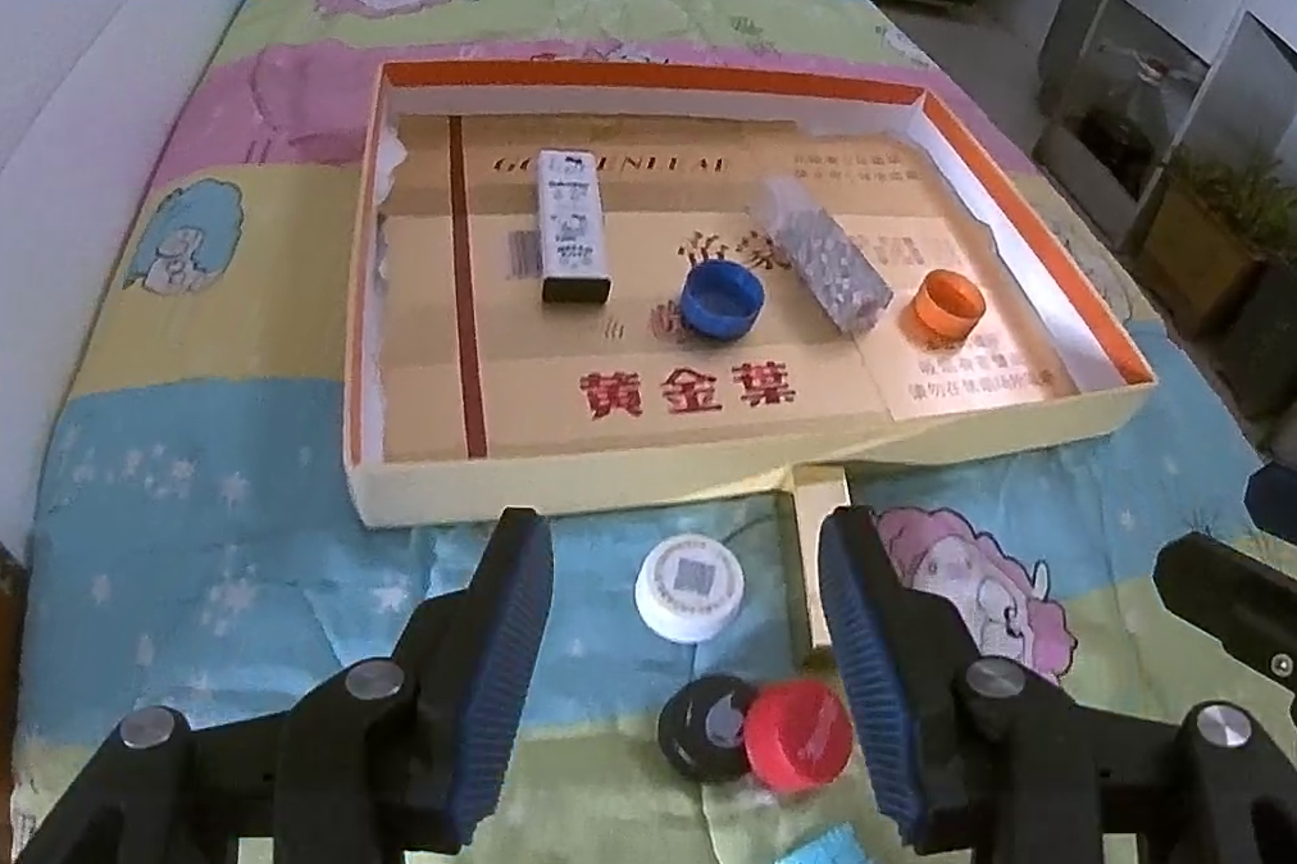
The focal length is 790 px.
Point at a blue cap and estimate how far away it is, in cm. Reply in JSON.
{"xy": [720, 301], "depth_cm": 29.9}
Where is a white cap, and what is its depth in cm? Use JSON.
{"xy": [688, 586], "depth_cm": 20.8}
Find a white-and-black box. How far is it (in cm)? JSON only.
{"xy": [570, 224], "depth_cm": 29.8}
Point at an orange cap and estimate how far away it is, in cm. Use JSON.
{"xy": [949, 304], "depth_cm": 32.8}
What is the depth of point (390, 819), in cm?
6.1
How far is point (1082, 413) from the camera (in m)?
0.274
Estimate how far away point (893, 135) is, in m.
0.430
